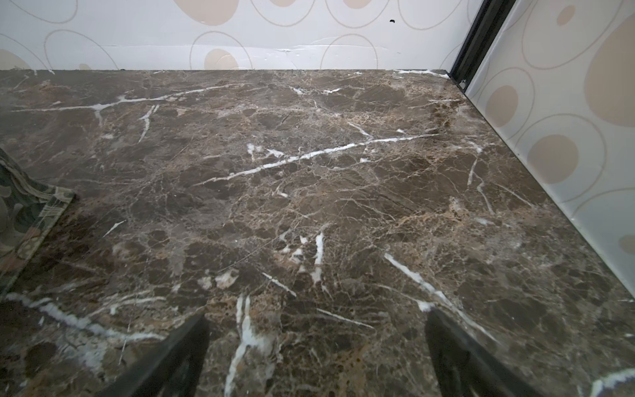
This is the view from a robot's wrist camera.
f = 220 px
Tell me if pixel column 143, row 262 is farther away than the bare marble table at column 309, row 172.

no

Tell me if pixel column 314, row 62 is farther away than pixel column 164, row 237.

yes

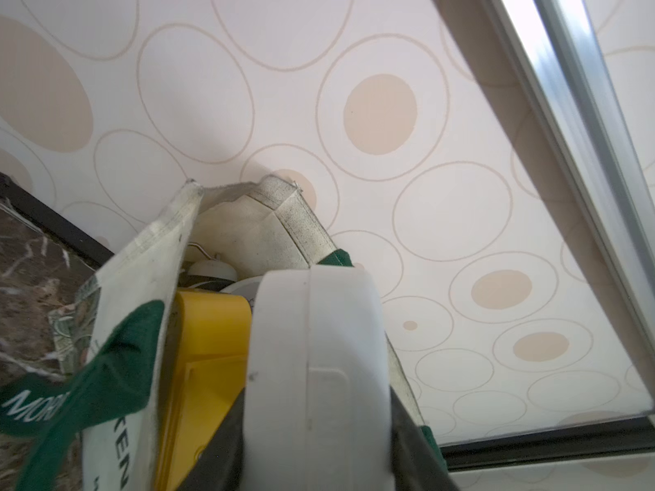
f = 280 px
Tell me if the alarm clock at column 316, row 340 is farther away than pixel column 171, row 46.

no

Tell me if pixel column 199, row 323 is farther away than pixel column 300, row 224.

no

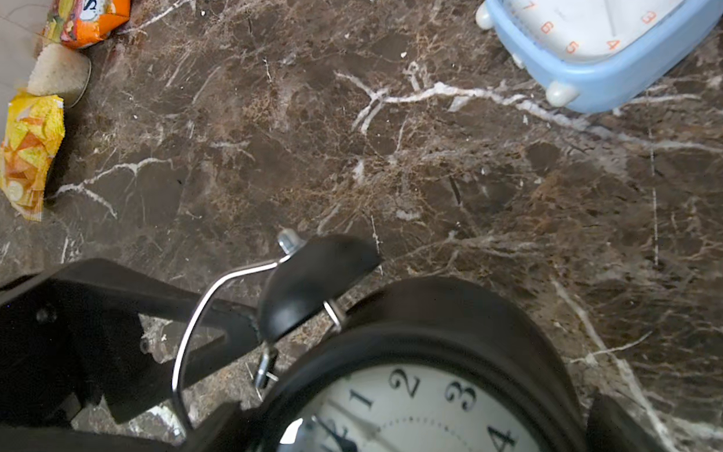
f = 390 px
Tell me if pixel column 587, row 127 is farther away than pixel column 134, row 95.

no

Tell me if pixel column 11, row 113 is farther away than pixel column 183, row 371.

yes

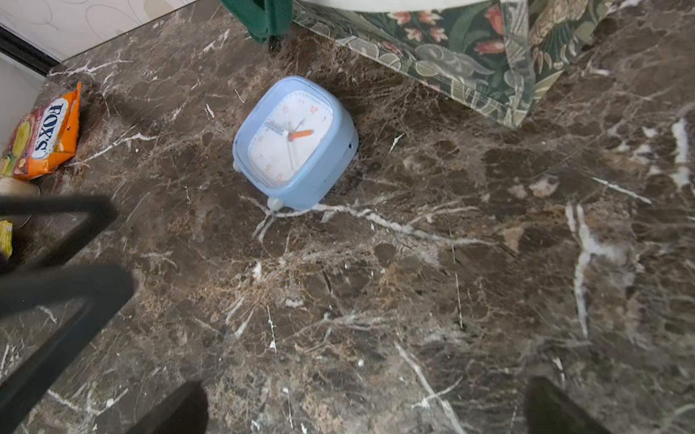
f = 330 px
Tell me if the clock at column 296, row 145 is farther away than pixel column 99, row 55.

no

Tell me if pixel column 467, row 331 is farther away than pixel column 321, row 198.

no

